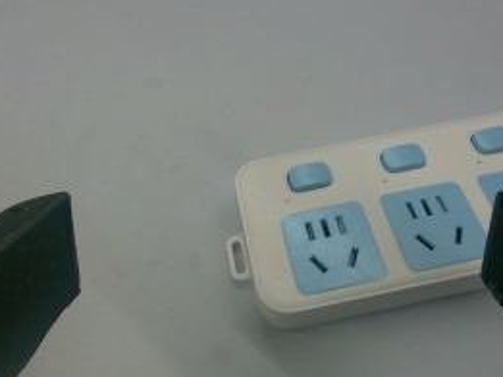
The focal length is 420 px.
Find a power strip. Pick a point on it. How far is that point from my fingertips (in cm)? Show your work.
Where the fingertips would meet: pixel (275, 204), depth ~ 11.2 cm
Power strip: pixel (367, 210), depth ~ 17.2 cm
Ahead = object depth - fingertip depth = 17.2 - 11.2 = 6.0 cm
Right of the fingertips ~ 4.2 cm
Down from the fingertips ~ 0.6 cm
Total distance = sqrt(ahead**2 + right**2 + down**2) = sqrt(6.0**2 + 4.2**2 + 0.6**2) = 7.3 cm
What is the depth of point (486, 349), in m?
0.166
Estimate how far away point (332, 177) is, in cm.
18.1
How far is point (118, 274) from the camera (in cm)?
19.6
